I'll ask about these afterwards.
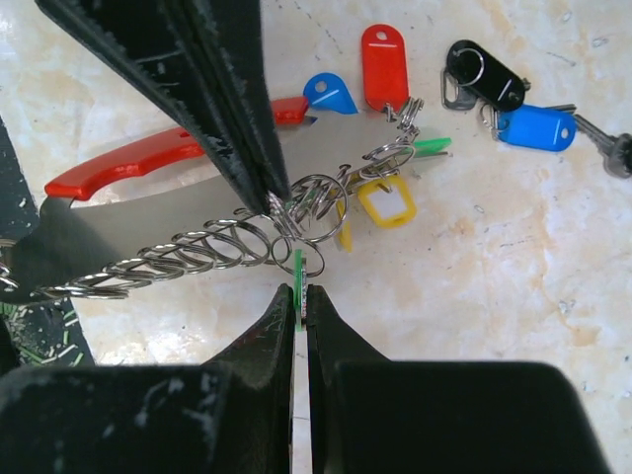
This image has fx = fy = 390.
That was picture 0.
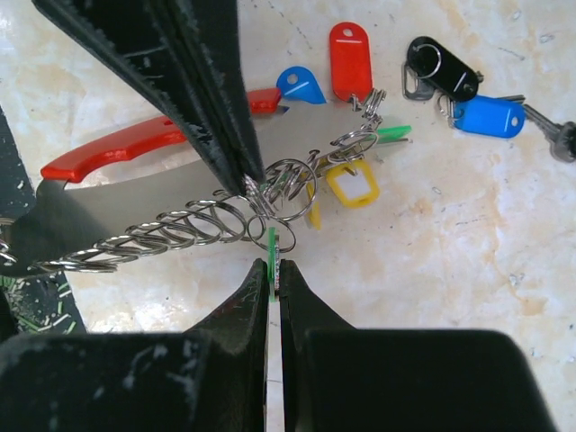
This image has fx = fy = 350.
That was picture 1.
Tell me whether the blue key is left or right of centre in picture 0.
Right.
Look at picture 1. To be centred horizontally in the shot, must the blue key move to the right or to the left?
Left.
